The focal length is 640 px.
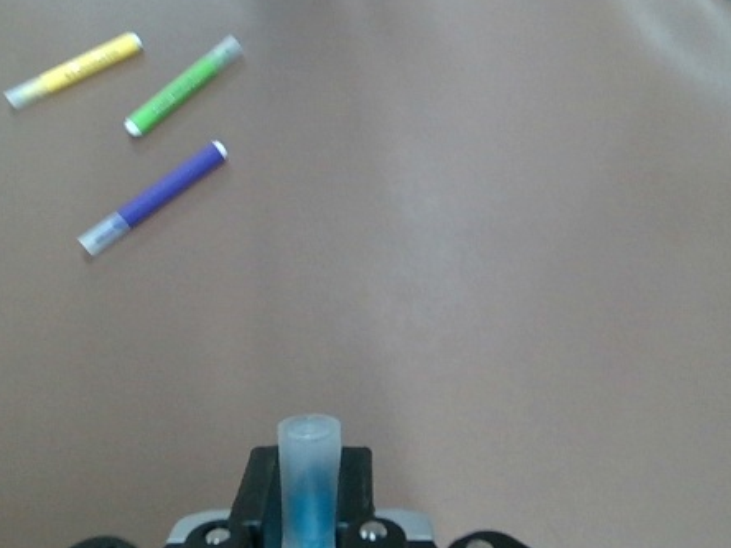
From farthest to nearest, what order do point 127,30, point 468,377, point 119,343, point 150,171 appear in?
point 127,30
point 150,171
point 119,343
point 468,377

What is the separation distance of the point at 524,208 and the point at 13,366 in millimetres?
367

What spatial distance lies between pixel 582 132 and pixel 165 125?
13.42 inches

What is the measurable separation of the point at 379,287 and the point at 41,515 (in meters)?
0.24

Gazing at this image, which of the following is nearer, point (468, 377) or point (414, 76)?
point (468, 377)

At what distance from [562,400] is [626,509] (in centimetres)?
6.5

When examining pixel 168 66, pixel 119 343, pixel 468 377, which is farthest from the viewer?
pixel 168 66

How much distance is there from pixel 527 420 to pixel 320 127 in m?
0.28

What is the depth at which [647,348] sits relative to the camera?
0.39 metres

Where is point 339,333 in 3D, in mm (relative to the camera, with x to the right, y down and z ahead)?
(-17, 38, 413)

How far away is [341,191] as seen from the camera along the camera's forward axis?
47.6cm

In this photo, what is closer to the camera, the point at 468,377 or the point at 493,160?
the point at 468,377

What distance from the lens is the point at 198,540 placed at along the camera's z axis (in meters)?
0.12

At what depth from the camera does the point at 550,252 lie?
42.9 centimetres

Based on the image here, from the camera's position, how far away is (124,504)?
36.7 cm

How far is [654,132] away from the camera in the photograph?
0.47 meters

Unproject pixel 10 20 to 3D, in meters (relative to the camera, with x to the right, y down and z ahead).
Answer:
(-0.376, -0.269, 0.653)

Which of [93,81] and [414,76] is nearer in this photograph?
[414,76]

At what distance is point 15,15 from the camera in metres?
0.66

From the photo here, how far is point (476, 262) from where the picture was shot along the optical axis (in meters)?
0.43

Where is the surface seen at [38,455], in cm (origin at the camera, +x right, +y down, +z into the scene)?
(-20.1, 11.1, 38.9)

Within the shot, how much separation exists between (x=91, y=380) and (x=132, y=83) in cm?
29.6

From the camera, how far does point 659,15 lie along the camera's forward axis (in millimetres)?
545
